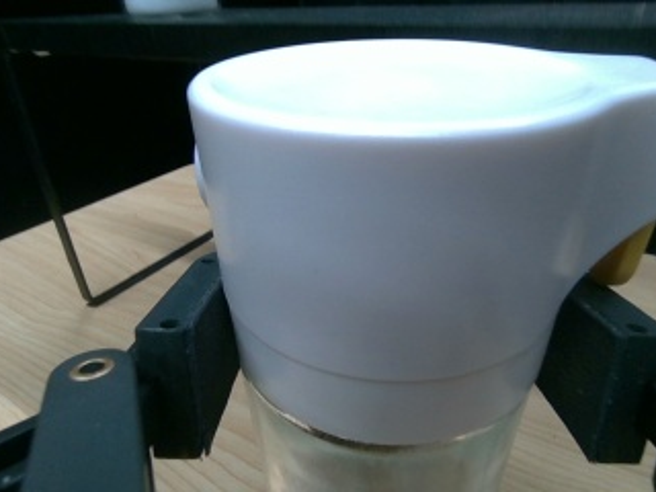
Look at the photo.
deeper object, point <21, 292> vs point <117, 39> = point <21, 292>
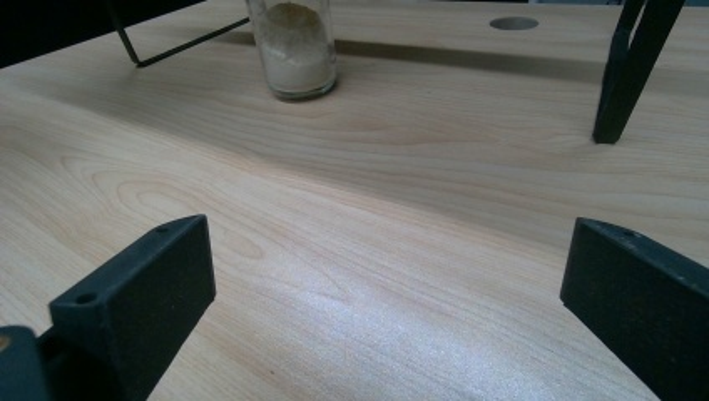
deeper object, point <243, 124> vs point <199, 57> = point <199, 57>
